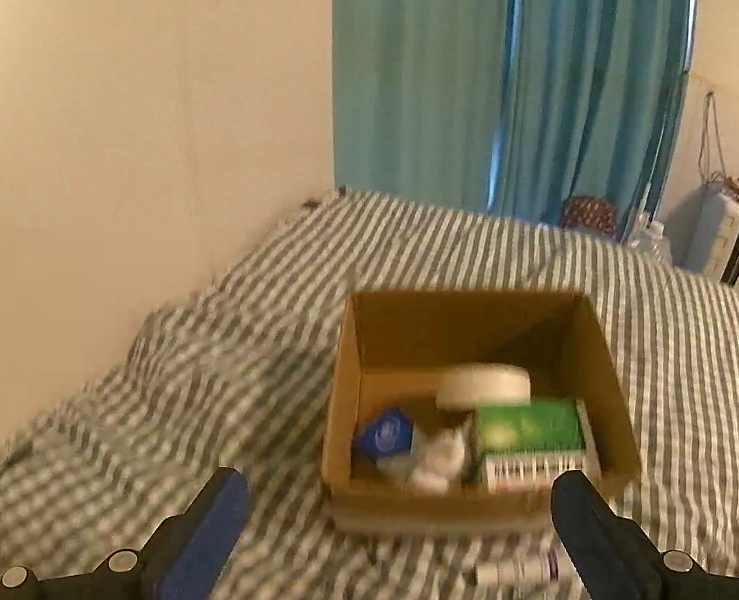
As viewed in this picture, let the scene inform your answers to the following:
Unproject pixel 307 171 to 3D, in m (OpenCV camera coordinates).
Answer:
(-0.103, -0.214, 0.680)

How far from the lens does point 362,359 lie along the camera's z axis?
0.395 m

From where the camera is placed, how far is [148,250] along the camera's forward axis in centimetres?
43.8

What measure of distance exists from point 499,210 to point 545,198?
0.258m

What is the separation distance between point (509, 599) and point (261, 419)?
24.7 centimetres

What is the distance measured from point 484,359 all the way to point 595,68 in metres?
2.006

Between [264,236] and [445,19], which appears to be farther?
[445,19]

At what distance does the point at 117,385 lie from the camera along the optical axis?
380 mm

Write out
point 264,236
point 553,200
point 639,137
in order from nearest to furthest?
1. point 264,236
2. point 639,137
3. point 553,200

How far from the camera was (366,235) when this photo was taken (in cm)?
61.3

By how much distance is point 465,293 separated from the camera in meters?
0.342

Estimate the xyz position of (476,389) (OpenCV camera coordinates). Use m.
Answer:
(0.078, 0.065, 0.301)

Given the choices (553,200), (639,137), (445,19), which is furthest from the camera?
(553,200)

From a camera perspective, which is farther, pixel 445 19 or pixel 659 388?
pixel 445 19

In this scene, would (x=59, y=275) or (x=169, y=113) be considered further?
(x=169, y=113)

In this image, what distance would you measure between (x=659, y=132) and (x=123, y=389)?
7.393 ft

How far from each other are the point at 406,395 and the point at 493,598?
0.198 m

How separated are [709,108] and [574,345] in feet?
6.454

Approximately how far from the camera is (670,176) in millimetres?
1621

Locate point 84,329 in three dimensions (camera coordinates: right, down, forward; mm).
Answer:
(-300, 20, 375)

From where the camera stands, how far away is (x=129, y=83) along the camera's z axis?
0.349 metres

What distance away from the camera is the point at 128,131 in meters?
0.371

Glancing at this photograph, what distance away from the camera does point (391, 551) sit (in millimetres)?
273
